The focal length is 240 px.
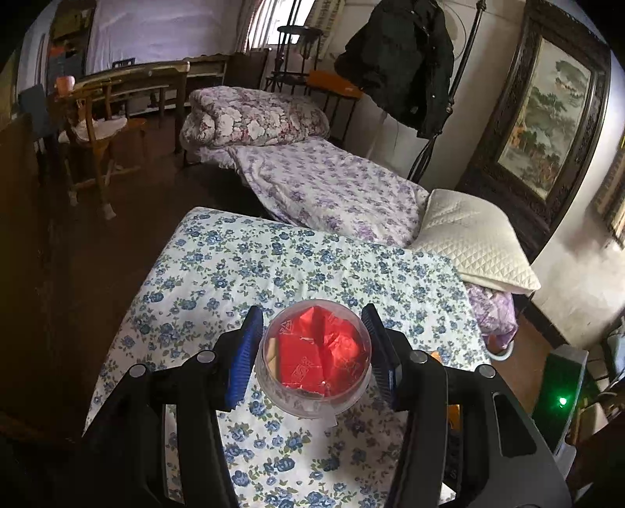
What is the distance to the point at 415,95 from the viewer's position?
88.5cm

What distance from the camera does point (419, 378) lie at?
64 millimetres

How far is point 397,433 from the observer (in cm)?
18.0

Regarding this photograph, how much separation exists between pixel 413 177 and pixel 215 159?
3.562 feet

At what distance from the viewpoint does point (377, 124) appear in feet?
4.429

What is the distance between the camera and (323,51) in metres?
1.479

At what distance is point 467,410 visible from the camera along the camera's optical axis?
54 mm

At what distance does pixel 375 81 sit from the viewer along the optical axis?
738 millimetres

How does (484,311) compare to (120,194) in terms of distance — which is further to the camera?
(120,194)

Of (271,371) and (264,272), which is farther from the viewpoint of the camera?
(264,272)

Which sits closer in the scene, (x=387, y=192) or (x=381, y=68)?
(x=381, y=68)

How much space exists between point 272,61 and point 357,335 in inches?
110.29

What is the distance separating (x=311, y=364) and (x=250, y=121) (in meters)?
1.186

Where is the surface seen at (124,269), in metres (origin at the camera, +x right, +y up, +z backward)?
(-0.789, -0.079, -0.778)

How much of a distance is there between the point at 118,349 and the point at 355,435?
25.2cm

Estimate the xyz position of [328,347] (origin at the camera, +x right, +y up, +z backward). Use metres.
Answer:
(0.006, -0.038, -0.090)

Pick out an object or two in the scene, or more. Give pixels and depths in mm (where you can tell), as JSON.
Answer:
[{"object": "rolled floral duvet", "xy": [254, 117], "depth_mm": 1037}, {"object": "white quilted pillow", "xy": [473, 238], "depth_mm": 585}, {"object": "green light", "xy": [563, 401]}, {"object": "clear round plastic cup", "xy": [313, 362]}, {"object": "purple-flowered quilt", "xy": [332, 188]}, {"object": "blue-flowered bedspread", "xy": [274, 266], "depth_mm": 313}]

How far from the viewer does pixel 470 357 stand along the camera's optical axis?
10.37 inches
